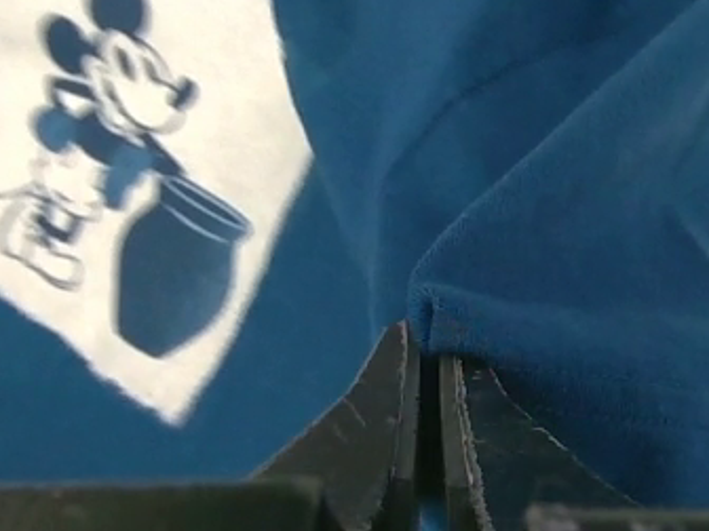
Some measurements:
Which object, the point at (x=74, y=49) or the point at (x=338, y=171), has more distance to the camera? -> the point at (x=74, y=49)
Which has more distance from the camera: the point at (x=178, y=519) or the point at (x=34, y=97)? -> the point at (x=34, y=97)
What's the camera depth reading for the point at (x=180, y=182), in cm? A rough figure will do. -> 35 cm
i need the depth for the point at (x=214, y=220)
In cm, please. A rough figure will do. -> 35 cm
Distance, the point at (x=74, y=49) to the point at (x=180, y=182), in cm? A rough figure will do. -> 8 cm
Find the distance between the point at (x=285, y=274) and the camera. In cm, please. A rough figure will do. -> 33 cm
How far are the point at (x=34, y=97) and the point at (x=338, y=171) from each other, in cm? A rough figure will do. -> 17 cm
